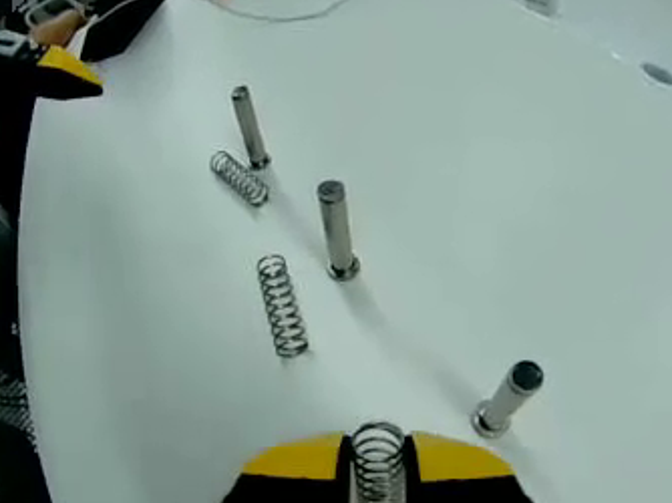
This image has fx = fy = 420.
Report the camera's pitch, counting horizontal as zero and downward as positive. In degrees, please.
53°

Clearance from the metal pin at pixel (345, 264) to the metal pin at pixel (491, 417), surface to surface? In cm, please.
9 cm

